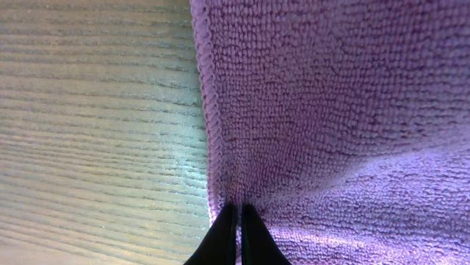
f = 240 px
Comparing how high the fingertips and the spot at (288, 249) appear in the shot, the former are higher.
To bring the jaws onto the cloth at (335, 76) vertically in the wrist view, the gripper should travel 0.057 meters up.
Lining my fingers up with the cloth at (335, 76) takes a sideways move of 0.028 meters right.
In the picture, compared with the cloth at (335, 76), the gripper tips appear lower.
